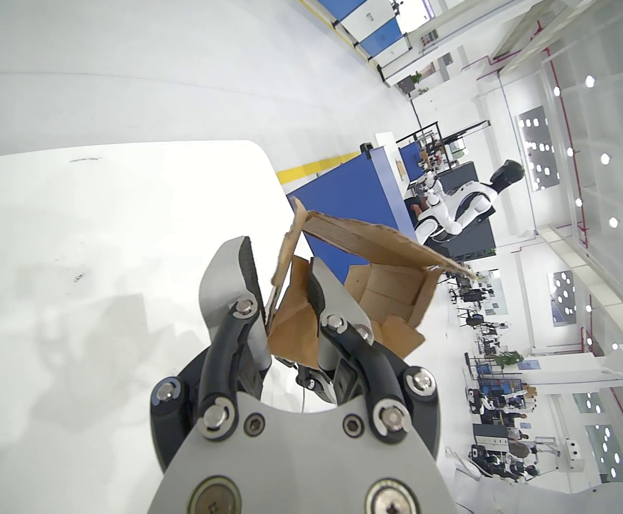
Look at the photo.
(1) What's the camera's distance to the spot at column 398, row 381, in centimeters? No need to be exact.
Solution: 7 centimeters
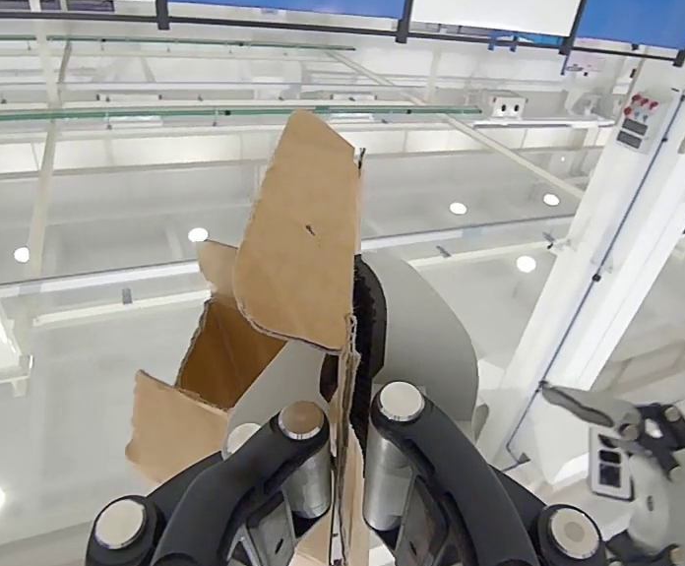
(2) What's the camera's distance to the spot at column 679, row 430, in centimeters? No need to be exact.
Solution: 26 centimeters
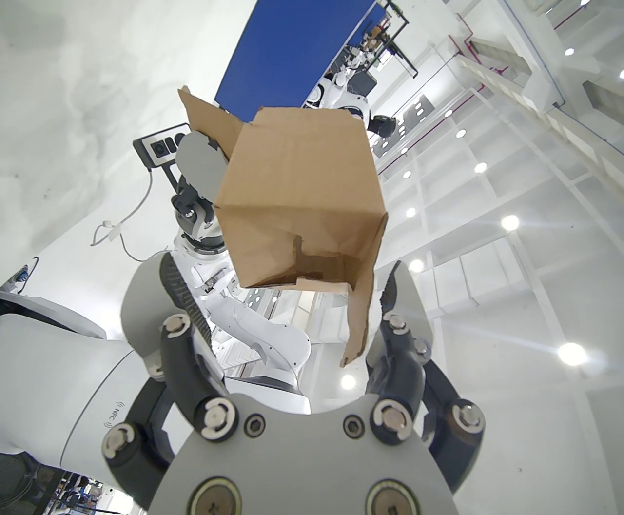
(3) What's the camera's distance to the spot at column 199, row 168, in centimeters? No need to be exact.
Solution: 20 centimeters
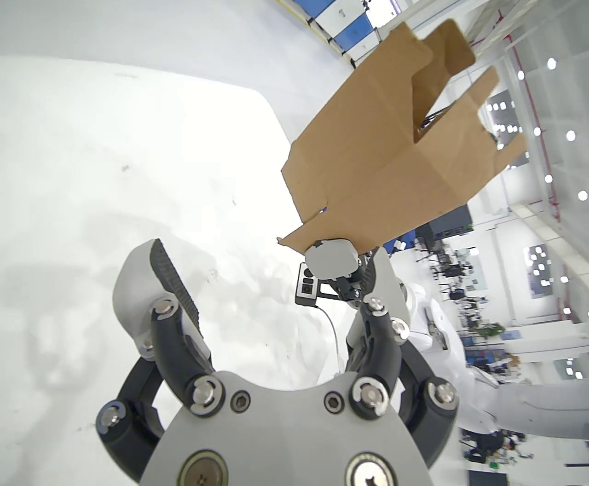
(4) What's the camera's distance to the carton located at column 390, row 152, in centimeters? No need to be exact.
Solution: 14 centimeters
